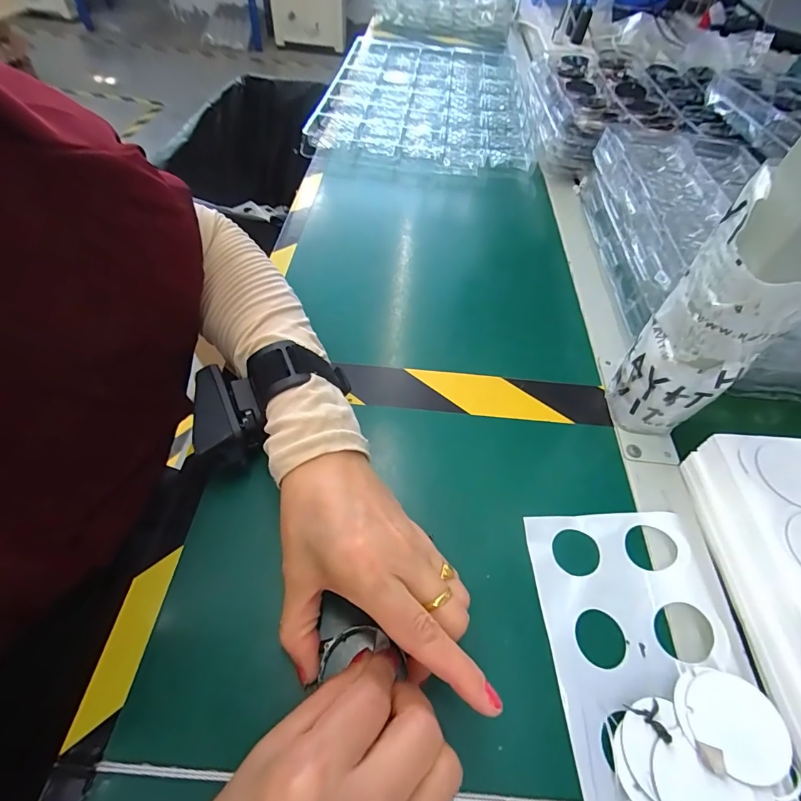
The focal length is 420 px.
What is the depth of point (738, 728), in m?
0.192
